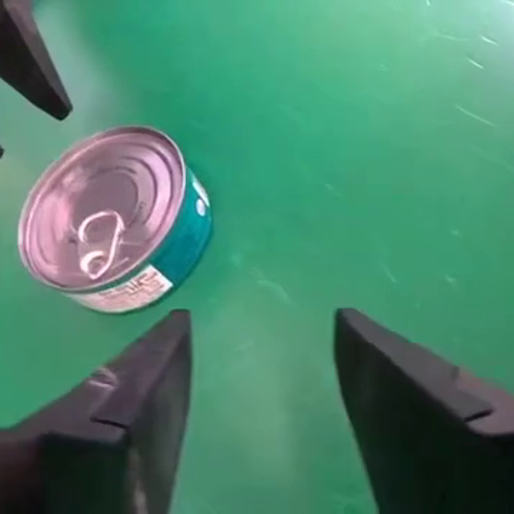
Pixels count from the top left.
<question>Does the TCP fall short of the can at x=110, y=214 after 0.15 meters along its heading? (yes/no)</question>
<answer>No.</answer>
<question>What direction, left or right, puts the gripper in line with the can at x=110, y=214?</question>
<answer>left</answer>
